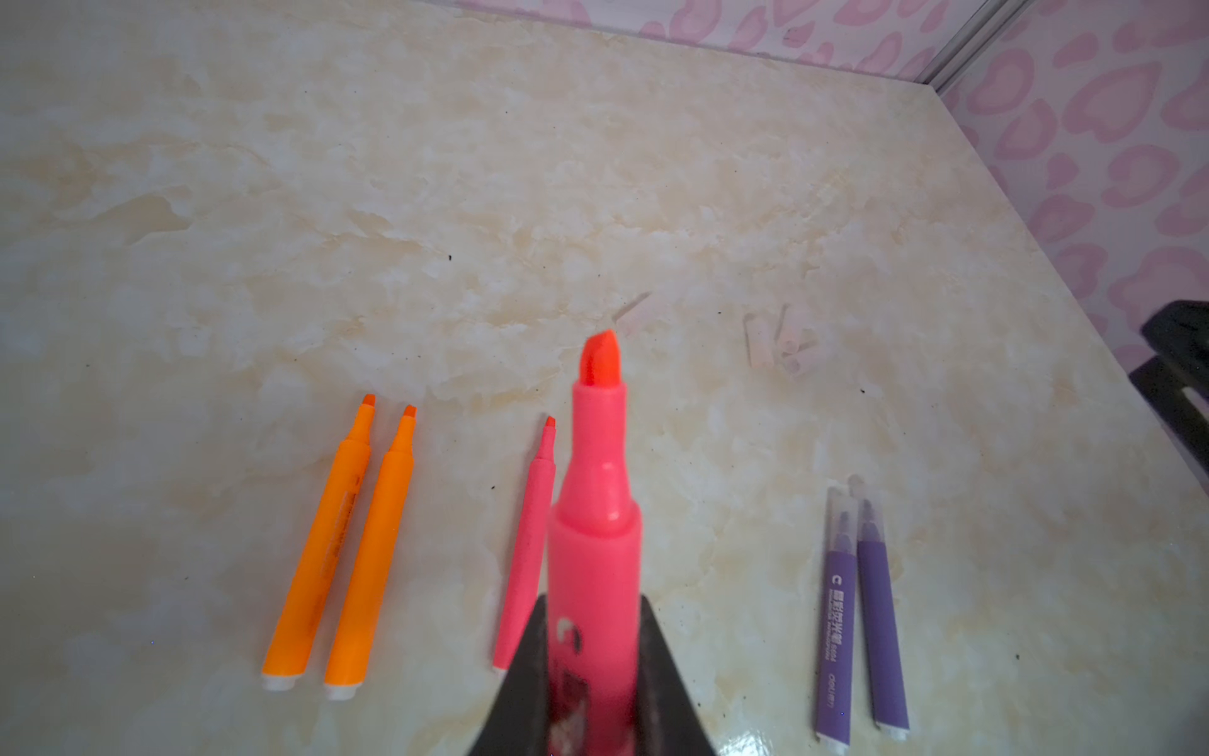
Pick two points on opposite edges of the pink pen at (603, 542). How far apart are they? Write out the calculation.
Actual span ≈ 1.4 cm
Edges: (548, 542), (640, 543)
Apparent span = √((640 - 548)² + (543 - 542)²) = 92 px
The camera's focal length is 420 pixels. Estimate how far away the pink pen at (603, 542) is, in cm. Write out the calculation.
Depth = focal length × actual span / apparent span = 420 × 1.4 / 92 = 6.4 cm
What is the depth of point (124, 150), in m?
0.25
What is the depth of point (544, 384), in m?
0.27
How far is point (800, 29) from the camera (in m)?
0.52
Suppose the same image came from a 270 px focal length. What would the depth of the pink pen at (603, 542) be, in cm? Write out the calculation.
Depth = focal length × actual span / apparent span = 270 × 1.4 / 92 = 4.1 cm
